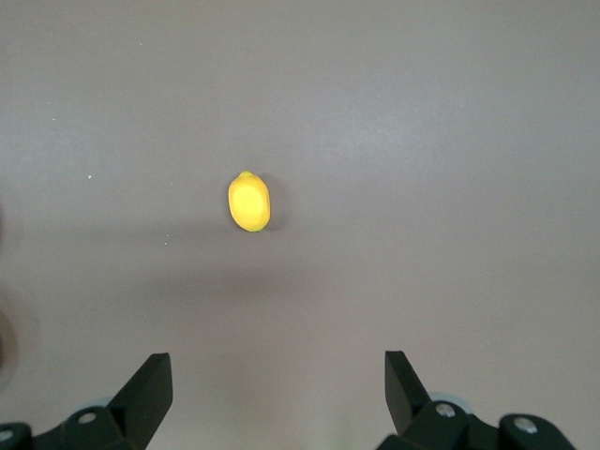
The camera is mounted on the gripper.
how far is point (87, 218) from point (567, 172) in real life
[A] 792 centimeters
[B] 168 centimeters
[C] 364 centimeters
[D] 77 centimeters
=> [D] 77 centimeters
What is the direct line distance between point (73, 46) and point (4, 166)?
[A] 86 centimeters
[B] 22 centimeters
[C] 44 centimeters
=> [B] 22 centimeters
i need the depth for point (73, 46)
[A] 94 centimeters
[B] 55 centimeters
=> [B] 55 centimeters
